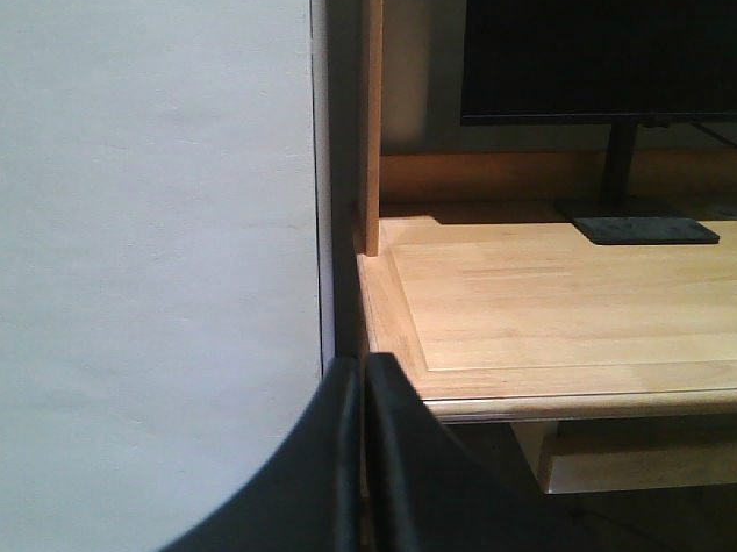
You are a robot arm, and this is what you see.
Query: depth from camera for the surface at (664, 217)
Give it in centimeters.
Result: 85.4cm
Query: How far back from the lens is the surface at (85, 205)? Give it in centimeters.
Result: 68.8cm
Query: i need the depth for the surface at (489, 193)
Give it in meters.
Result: 0.954m
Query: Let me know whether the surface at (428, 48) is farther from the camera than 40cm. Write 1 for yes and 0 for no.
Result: 1
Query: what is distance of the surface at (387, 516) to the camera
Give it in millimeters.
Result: 77mm
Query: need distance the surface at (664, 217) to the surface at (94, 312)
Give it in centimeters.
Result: 80.7cm
